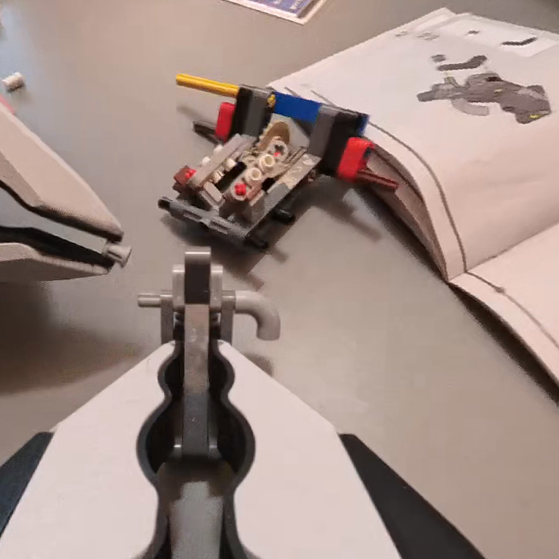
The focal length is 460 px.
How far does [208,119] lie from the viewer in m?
0.243

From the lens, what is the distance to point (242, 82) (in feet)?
0.850

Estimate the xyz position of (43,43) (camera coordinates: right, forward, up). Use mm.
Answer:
(-136, 274, 128)

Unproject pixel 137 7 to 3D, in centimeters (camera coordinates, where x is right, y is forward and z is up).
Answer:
(-8.7, 29.3, 14.9)

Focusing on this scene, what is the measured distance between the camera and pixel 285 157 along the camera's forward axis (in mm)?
193

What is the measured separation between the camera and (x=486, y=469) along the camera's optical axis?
0.154 metres

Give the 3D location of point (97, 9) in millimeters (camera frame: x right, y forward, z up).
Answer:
(-110, 292, 150)

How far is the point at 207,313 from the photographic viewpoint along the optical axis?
0.142 m

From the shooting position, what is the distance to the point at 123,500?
0.068m

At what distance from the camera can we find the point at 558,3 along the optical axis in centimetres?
29.7

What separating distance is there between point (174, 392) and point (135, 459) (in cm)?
4.0

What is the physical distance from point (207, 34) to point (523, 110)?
0.162m

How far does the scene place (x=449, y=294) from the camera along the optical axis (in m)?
0.193

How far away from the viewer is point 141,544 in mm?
61
